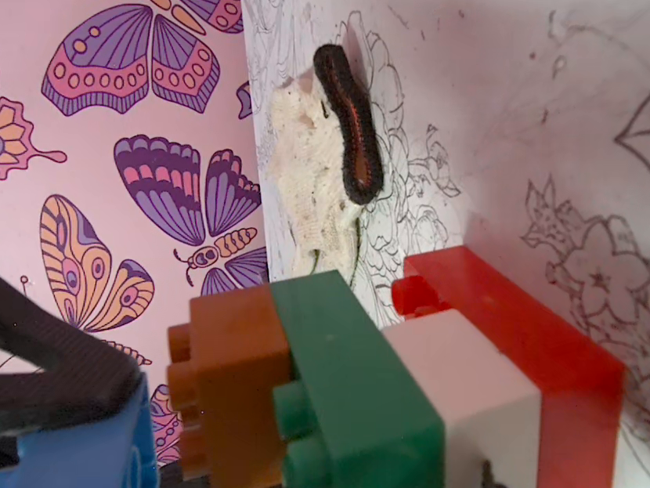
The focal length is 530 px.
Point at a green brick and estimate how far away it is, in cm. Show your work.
Location: (356, 418)
Endpoints: (288, 446), (442, 427)
Span in the image = √((442 − 288)² + (446 − 427)²) = 155 px
True span ≈ 2.6 cm
Depth = focal length × true span / span in the image = 530 × 2.6 / 155 = 8.9 cm
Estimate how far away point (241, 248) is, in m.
0.68
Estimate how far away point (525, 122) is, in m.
0.12
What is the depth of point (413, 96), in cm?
17.2
